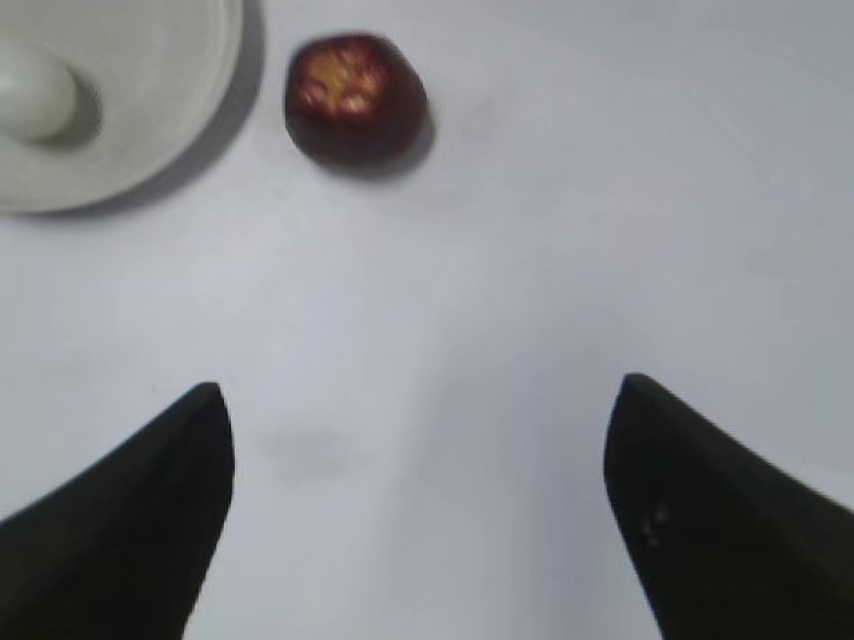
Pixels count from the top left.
How far must I translate sideways so my jaws align with the egg @ 36,86?
left: 17 centimeters
How far must I translate sideways so my jaws align with the plate @ 155,60?
left: 12 centimeters
To have my jaws aim straight at the egg @ 36,86, which way in my camera view: up or down?
up
In the wrist camera image, does the gripper need to move up or down to point straight at the plate @ 155,60?
up
How far must I push the gripper forward so the fingertips line up with the plate @ 155,60?
roughly 24 centimeters
